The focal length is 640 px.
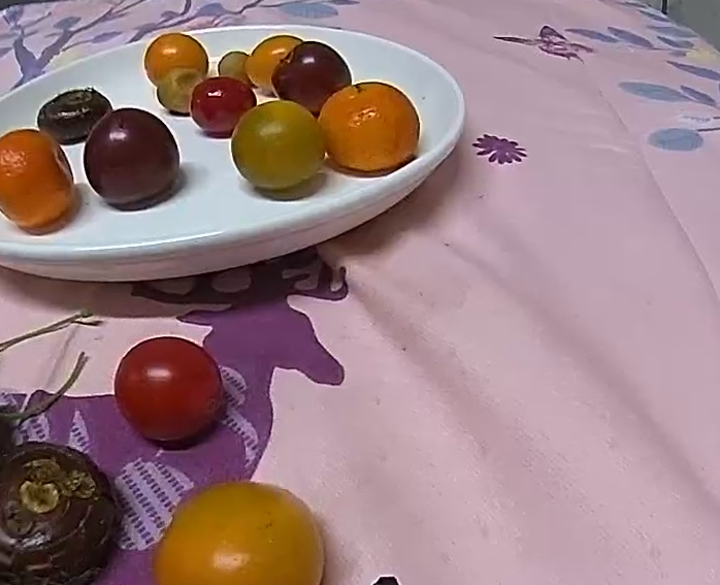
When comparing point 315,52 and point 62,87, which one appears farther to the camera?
point 62,87

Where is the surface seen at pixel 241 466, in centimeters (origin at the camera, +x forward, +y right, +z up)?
(16.8, -3.2, -4.8)

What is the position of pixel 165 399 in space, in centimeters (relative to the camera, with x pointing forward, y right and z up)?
(16.5, -5.3, -2.9)

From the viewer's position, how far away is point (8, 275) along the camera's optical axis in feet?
0.780

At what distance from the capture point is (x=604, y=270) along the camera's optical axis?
0.233 metres

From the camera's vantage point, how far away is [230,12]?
0.487 m

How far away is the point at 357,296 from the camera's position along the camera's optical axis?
0.722 feet

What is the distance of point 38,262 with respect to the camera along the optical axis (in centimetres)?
19.5

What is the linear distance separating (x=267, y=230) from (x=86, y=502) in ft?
0.322

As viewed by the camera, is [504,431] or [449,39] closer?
[504,431]

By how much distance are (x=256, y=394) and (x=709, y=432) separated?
5.61 inches

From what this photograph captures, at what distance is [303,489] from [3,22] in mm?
658

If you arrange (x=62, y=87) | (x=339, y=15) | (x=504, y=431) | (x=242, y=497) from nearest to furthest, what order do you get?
(x=242, y=497)
(x=504, y=431)
(x=62, y=87)
(x=339, y=15)

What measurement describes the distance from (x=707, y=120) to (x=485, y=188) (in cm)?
18.3

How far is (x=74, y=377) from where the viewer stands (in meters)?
0.191

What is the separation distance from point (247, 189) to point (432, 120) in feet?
0.300

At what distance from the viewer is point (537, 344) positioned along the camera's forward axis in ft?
0.607

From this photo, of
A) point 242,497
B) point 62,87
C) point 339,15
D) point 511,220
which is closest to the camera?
point 242,497

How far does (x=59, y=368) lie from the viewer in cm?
19.4

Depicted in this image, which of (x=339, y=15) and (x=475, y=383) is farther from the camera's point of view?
(x=339, y=15)

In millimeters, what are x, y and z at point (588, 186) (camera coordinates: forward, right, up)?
(283, 107, 53)

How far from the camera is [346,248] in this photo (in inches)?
9.06

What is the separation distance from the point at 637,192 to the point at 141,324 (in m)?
0.226
